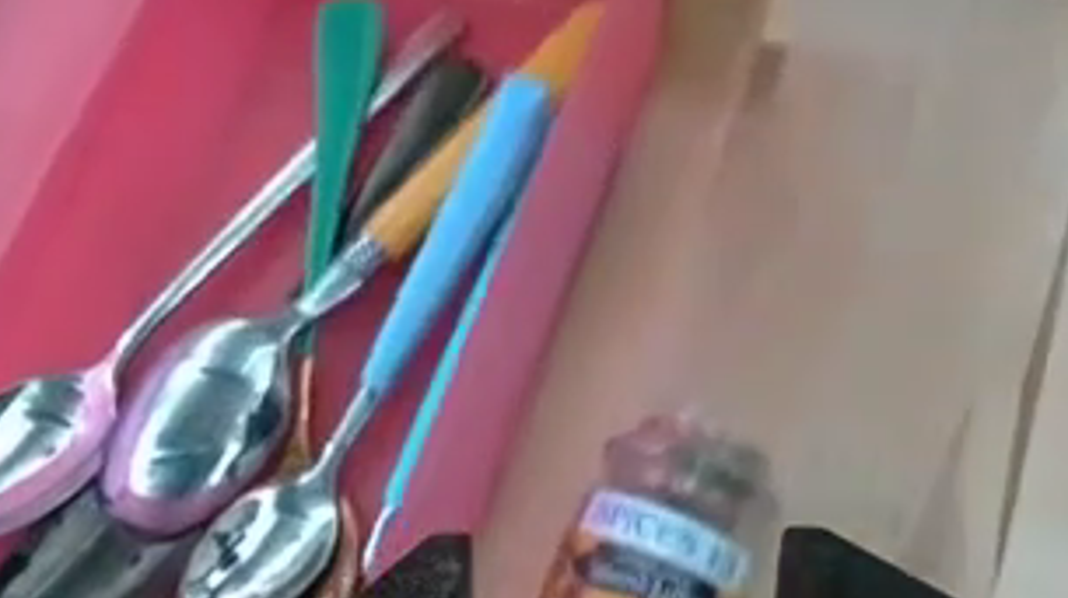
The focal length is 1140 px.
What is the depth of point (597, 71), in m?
0.24
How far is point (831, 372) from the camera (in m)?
0.27
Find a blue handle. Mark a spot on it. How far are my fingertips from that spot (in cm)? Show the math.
Where the fingertips would meet: pixel (629, 576), depth: about 11.0 cm
Blue handle: pixel (502, 155), depth: about 28.6 cm
Forward = object depth - fingertip depth = 28.6 - 11.0 = 17.6 cm
Right of the fingertips: about -1.6 cm
Down from the fingertips: about -7.5 cm
Total distance = sqrt(forward^2 + right^2 + down^2) = sqrt(17.6^2 + (-1.6)^2 + (-7.5)^2) = 19.2 cm
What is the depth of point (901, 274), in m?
0.27
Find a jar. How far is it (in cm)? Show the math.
Pixel: (642, 596)
Edges: (571, 524), (746, 594)
Size in pixels = sqrt((746 - 571)^2 + (594 - 524)^2) = 188 px
Physical size: about 3.7 cm
Distance from the camera = focal length * physical size / size in pixels = 1140 * 3.7 / 188 = 22.4 cm
